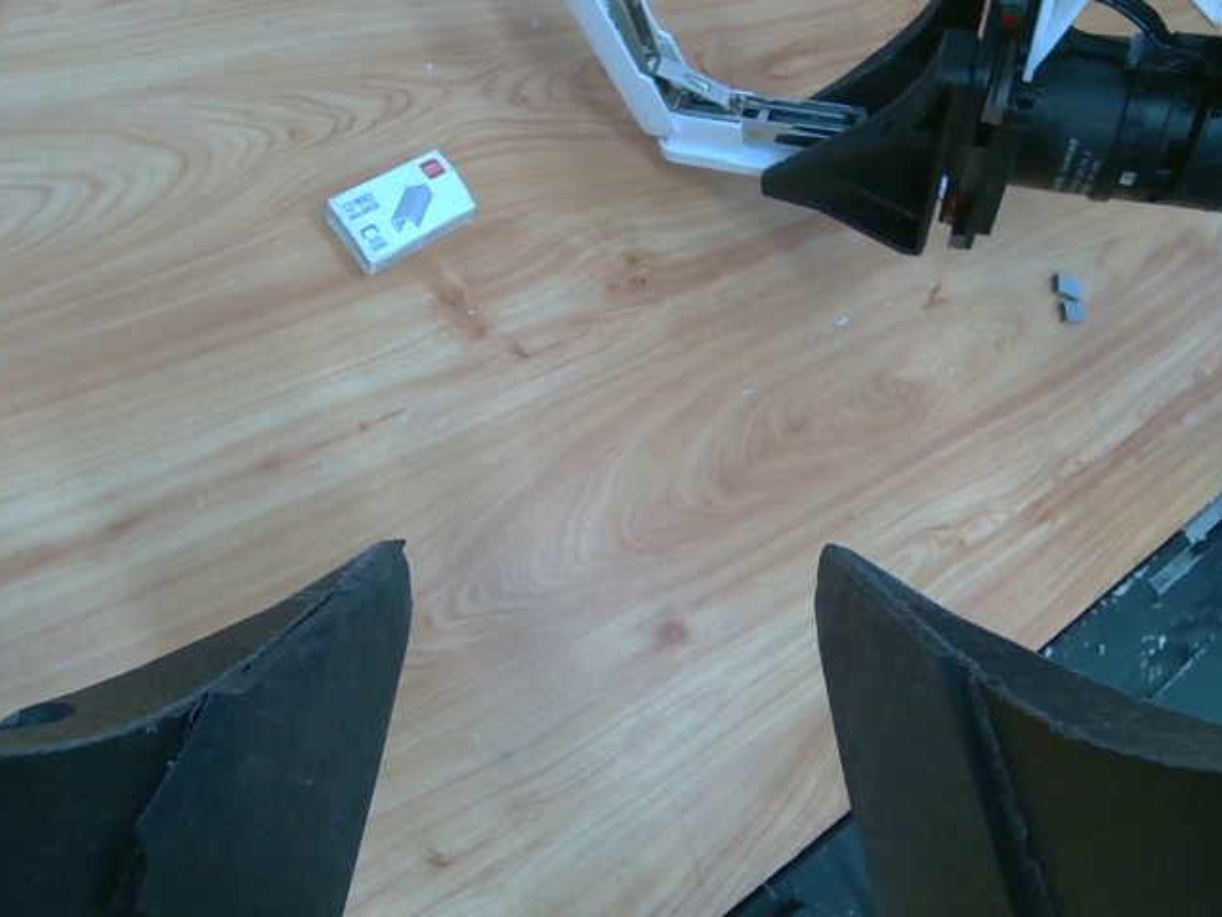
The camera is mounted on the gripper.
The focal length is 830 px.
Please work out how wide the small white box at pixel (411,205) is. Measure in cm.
I'd say 3.3 centimetres.
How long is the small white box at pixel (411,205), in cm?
5.6 centimetres or so.
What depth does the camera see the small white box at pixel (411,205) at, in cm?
Close to 34.0 centimetres.
